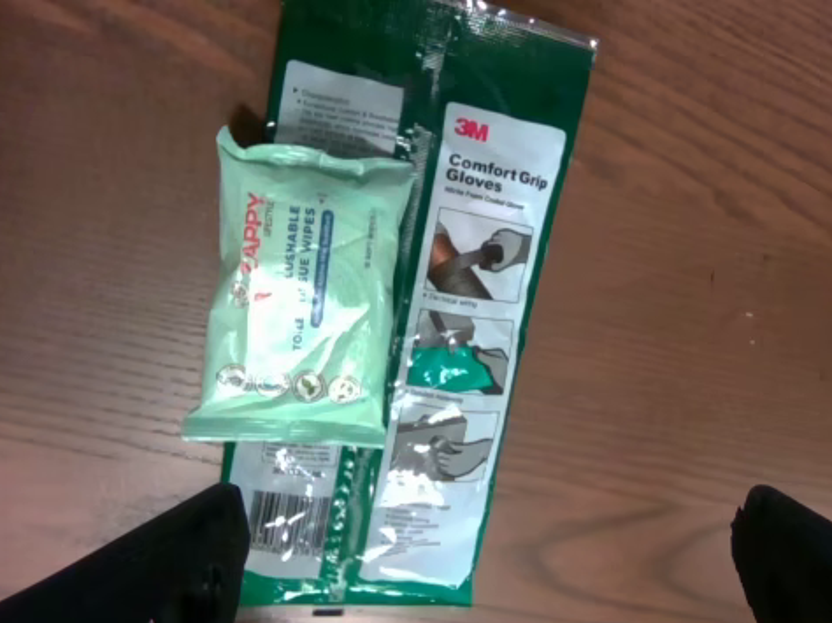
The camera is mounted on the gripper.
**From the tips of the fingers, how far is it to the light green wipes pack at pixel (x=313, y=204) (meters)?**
0.166 m

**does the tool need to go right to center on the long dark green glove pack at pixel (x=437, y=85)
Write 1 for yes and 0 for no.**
0

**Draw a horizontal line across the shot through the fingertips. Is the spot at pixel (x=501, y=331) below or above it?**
above

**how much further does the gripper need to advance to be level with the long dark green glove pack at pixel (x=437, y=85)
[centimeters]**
19.9 cm

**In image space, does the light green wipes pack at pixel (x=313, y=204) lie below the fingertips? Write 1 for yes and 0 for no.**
0

